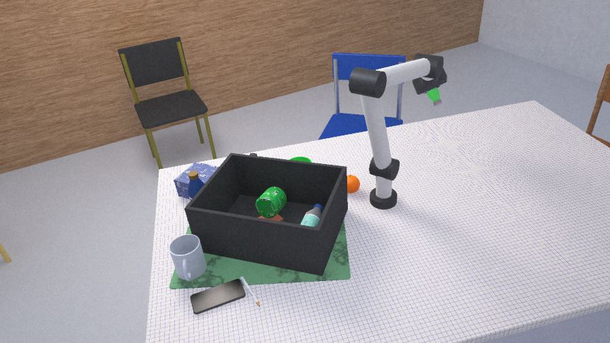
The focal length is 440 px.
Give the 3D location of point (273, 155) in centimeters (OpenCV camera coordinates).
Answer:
(-12.7, -6.4, 177.4)

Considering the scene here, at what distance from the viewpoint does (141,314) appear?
2.18 meters

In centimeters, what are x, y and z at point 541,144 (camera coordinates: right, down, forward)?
(90.7, -10.3, 169.3)

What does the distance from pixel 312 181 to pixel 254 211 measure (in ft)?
0.75

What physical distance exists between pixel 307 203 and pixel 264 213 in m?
0.16

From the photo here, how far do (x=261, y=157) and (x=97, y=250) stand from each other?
1644 millimetres

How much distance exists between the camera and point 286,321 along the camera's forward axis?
111.9 centimetres

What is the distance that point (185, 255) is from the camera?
1.20m

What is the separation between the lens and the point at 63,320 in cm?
218.6

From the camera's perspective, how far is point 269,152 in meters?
1.80

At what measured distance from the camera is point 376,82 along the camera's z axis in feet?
3.58

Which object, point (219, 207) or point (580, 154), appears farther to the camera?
point (580, 154)

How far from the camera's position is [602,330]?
192.1cm

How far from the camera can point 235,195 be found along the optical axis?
5.021 ft

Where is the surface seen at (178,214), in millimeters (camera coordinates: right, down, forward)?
(-434, 146, 1511)

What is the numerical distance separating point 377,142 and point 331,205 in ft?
0.74

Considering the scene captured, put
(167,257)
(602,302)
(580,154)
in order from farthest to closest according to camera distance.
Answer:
(580,154) → (167,257) → (602,302)

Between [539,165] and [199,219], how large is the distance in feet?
3.92

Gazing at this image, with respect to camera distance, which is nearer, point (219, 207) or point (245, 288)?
point (245, 288)

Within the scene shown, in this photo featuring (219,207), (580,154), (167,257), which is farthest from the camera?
(580,154)

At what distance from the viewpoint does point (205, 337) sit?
109.9 cm

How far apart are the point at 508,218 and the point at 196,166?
107.0cm

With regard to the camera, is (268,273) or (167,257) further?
(167,257)
